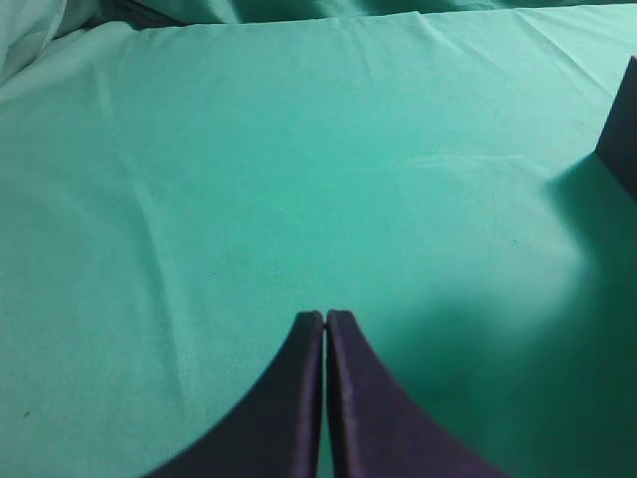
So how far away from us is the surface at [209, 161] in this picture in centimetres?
38.8

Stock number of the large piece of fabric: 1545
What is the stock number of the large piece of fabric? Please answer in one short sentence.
The stock number of the fabric is 1545.

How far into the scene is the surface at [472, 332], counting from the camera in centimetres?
26.7

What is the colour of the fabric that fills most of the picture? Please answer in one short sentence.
The fabric is teal green.

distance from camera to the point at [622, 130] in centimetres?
34.0

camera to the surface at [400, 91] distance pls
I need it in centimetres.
44.6

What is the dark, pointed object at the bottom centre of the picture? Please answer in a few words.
The tip of a gripper

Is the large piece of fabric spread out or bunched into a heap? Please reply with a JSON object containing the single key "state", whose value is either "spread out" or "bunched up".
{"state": "spread out"}

